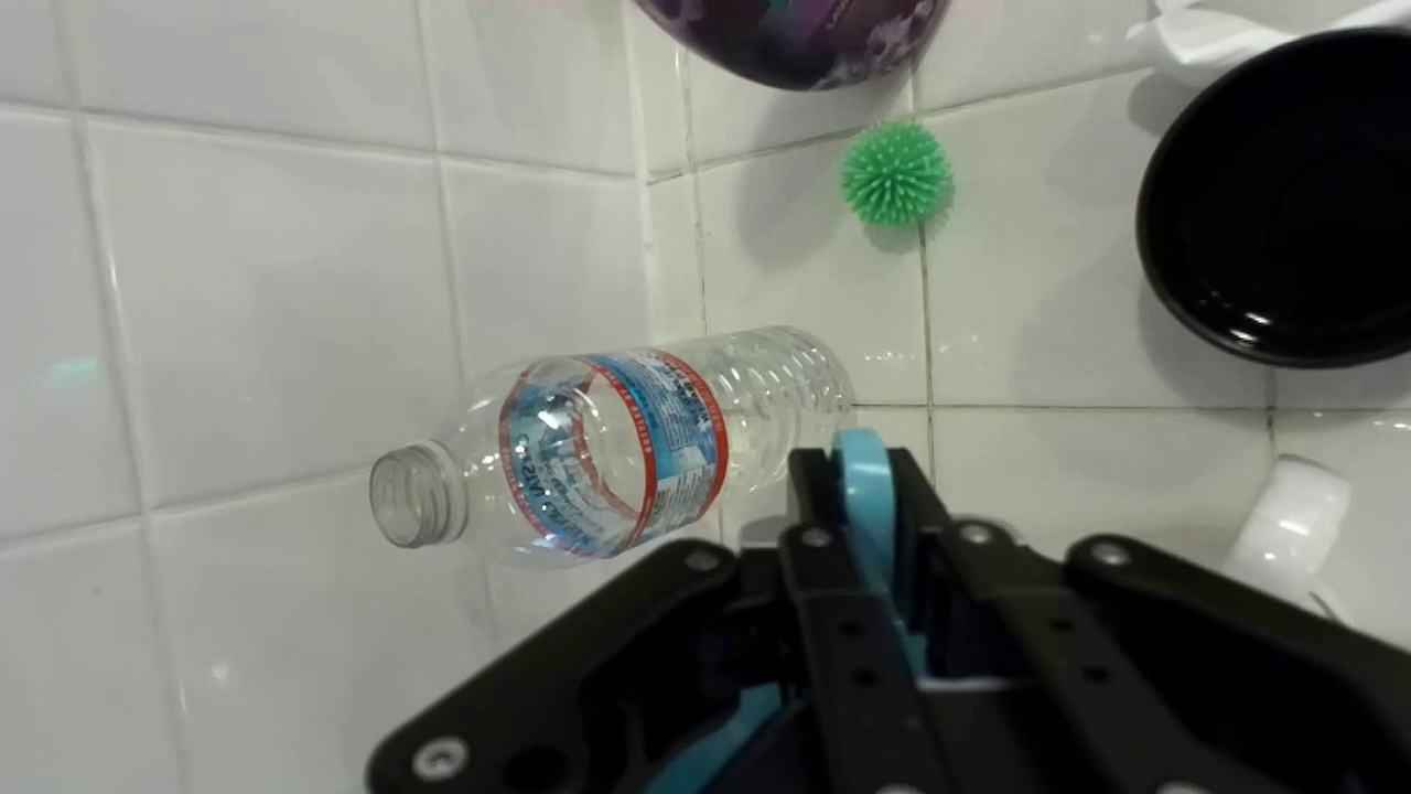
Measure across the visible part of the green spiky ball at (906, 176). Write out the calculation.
True span ≈ 4.0 cm
Edges: (840, 187), (951, 169)
Span in pixels = √((951 - 840)² + (187 - 169)²) = 112 px
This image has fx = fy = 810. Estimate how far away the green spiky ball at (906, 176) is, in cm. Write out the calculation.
Distance = focal length × true span / span in pixels = 810 × 4.0 / 112 = 28.9 cm
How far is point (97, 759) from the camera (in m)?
0.227
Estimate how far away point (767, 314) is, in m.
0.367
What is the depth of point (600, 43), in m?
0.383
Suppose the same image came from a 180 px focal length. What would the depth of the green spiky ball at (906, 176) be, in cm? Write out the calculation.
Distance = focal length × true span / span in pixels = 180 × 4.0 / 112 = 6.4 cm
